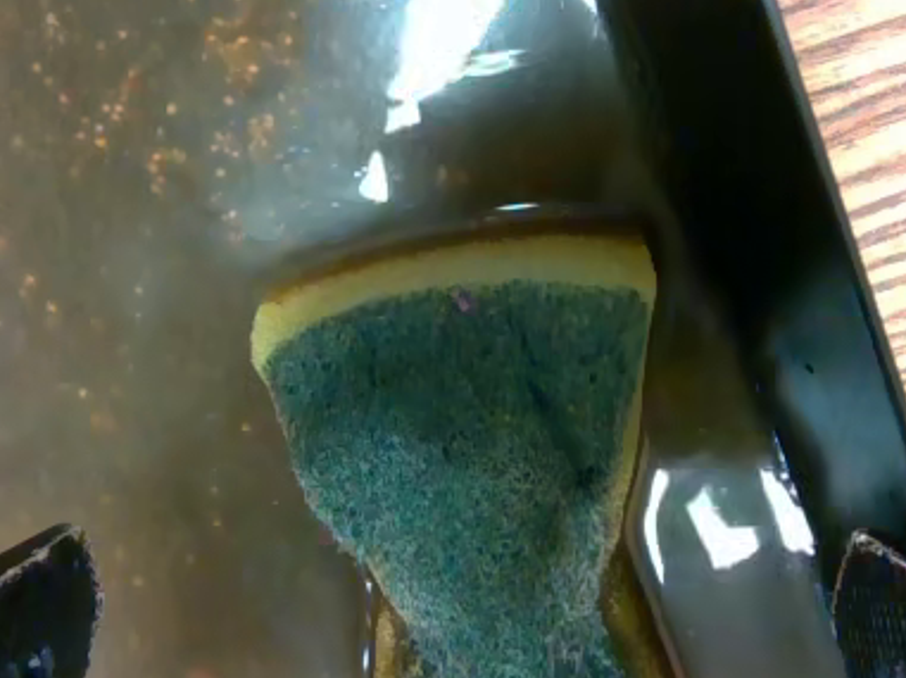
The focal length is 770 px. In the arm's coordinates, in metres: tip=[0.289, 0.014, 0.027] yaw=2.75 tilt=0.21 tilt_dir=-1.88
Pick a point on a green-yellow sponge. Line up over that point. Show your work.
Green-yellow sponge: pixel (462, 419)
Going straight down, the gripper lands at: (462, 568)
Gap right in the picture ≈ 0.000 m
Gap up in the picture ≈ 0.018 m
Picture right, in the arm's axes = (cos(yaw), sin(yaw)) = (cos(2.75), sin(2.75)) = (-0.924, 0.382)
Picture up, in the arm's axes = (-sin(yaw), cos(yaw)) = (-0.382, -0.924)
Move = gap right · picture right + gap up · picture up = 0.000 · (-0.924, 0.382) + 0.018 · (-0.382, -0.924) = (-0.007, -0.017) m
Goal = tip + move = (0.289, 0.014) + (-0.007, -0.017) = (0.282, -0.003) m
Distance to move = √((-0.007)² + (-0.017)²) = 0.018 m
Already lined up (within 0.02 m)? 0.018 < 0.02, so yes
